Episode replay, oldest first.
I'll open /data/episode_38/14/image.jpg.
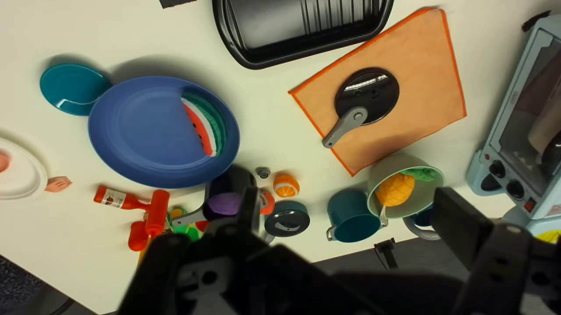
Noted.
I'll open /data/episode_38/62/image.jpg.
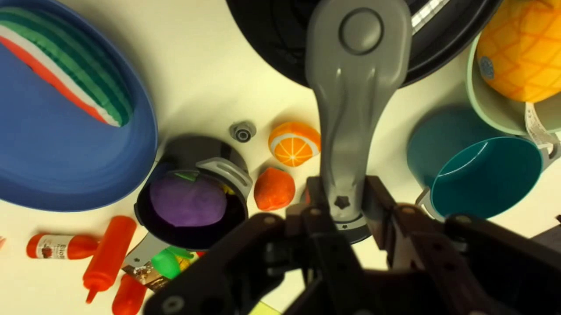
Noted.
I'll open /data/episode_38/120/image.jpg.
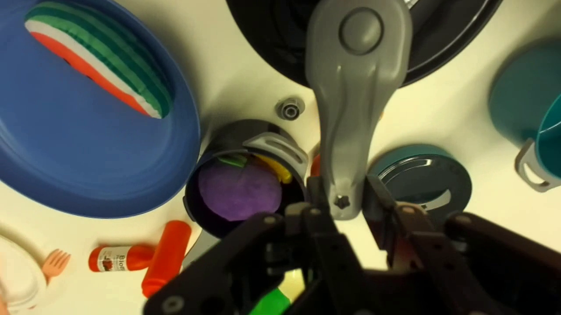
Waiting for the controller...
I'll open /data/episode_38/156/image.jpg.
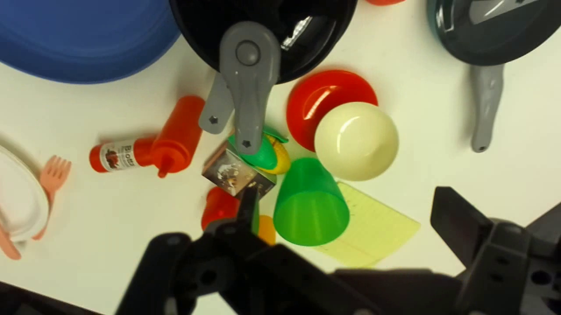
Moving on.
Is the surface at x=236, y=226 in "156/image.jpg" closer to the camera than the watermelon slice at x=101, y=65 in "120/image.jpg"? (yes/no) Yes
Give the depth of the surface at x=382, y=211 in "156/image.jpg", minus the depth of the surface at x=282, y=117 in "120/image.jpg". 3.3 in
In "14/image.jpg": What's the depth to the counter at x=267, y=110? About 23.4 in
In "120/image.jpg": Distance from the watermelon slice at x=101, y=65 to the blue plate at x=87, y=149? About 5.5 in
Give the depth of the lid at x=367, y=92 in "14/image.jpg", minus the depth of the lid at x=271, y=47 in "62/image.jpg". 17.1 in
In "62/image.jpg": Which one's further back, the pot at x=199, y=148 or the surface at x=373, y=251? The surface at x=373, y=251
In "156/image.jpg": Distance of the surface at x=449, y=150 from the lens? About 14.8 in
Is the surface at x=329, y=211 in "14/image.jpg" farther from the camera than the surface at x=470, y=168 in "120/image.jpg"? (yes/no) Yes
